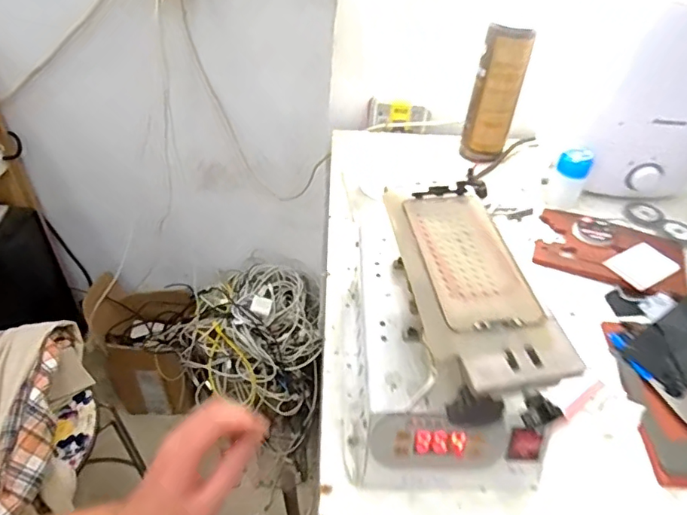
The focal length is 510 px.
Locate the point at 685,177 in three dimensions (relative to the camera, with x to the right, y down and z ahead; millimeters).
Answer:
(446, -105, 672)

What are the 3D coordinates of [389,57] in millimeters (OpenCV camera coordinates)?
(70, -308, 793)

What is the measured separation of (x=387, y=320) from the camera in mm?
418

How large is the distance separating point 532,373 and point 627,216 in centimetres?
46.4

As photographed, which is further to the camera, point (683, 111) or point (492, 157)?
point (492, 157)

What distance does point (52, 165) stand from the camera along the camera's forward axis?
1.086 metres

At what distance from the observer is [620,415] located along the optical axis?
451mm

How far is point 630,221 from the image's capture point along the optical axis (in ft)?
2.187

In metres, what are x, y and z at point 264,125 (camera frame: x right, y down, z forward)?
(-0.158, -0.266, 1.035)

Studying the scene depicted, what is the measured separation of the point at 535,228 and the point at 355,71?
14.47 inches

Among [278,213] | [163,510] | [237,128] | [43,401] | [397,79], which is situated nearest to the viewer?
[163,510]

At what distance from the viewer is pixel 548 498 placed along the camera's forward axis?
1.319 ft

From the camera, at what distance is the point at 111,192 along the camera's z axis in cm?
112.4

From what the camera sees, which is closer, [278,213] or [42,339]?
[42,339]

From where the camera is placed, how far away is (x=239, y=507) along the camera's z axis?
1.110 meters

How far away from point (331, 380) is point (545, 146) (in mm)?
514

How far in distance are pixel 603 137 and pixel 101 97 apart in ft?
2.820

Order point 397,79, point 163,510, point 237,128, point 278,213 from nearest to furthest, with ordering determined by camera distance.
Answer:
point 163,510
point 397,79
point 237,128
point 278,213

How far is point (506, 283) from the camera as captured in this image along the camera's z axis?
0.358 meters

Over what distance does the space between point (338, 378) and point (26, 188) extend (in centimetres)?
96.6

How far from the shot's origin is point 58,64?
95.7 cm

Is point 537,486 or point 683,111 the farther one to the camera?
point 683,111

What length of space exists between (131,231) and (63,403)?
0.490 m
